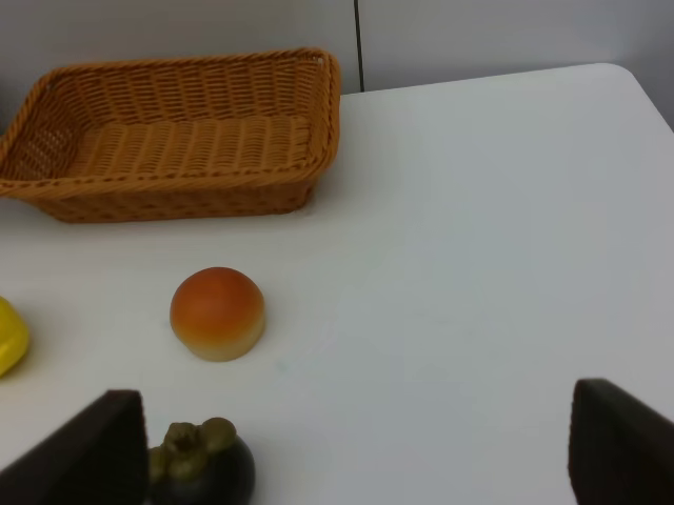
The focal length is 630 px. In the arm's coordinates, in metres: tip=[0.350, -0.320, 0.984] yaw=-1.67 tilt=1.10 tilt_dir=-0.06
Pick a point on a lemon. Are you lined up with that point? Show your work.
Lemon: at (15, 341)
Where the gripper would land if it went straight down: below the picture
Error right in the picture ≈ -0.251 m
Error up in the picture ≈ 0.194 m
Picture right, in the arm's axes = (cos(yaw), sin(yaw)) = (cos(-1.67), sin(-1.67)) = (-0.099, -0.995)
Picture up, in the arm's axes = (-sin(yaw), cos(yaw)) = (0.995, -0.099)
Move = error right × picture right + error up × picture up = -0.251 × (-0.099, -0.995) + 0.194 × (0.995, -0.099) = (0.218, 0.231) m
Target = tip + move = (0.350, -0.320) + (0.218, 0.231) = (0.568, -0.089) m
Length of the move = √(0.218² + 0.231²) = 0.318 m
Lined up (within 0.02 m)? 0.318 ≥ 0.02, so no
